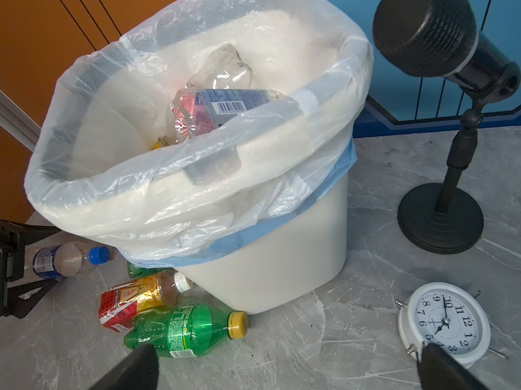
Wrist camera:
Would a hand coming straight in from the right edge of the frame pass the white alarm clock at x=442, y=318's horizontal position before reaching the green bottle at x=184, y=331's?
=> yes
As a shutter curtain closes across the frame starting from the right, which is hidden last, the green bottle at x=184, y=331 or the white alarm clock at x=442, y=318?
=> the green bottle
